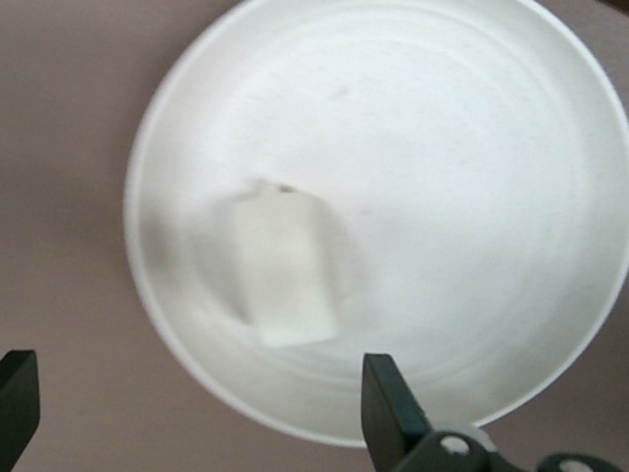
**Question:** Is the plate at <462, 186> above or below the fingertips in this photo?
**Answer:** The plate at <462, 186> appears above the fingertips in the photo.

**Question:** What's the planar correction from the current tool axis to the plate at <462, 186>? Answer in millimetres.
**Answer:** To line the gripper up with the plate at <462, 186> in its own frame, it should move 107 mm right and 51 mm up.

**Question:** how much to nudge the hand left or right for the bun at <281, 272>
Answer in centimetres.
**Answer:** Close to 3.0 cm right.

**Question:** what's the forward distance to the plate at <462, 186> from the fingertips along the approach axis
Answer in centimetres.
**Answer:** Looks like 7.8 cm.

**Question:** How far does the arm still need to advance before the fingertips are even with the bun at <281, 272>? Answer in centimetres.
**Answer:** About 8.0 cm along the axis.

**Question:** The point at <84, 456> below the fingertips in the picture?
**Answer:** Yes.

